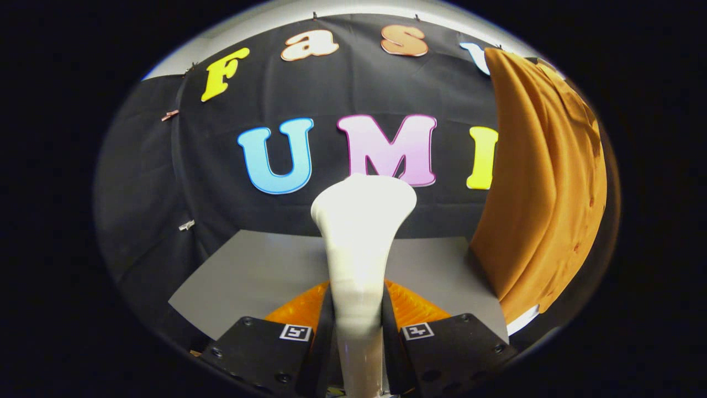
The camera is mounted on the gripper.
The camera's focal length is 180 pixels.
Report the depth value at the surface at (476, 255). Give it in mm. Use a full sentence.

From where the picture was taken, the surface at (476, 255) is about 250 mm away.

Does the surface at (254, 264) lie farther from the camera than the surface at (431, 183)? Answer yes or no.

no

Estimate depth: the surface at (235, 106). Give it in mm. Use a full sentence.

The camera is separated from the surface at (235, 106) by 508 mm.

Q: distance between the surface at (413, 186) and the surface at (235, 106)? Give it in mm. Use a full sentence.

The segment joining the surface at (413, 186) and the surface at (235, 106) has a length of 833 mm.

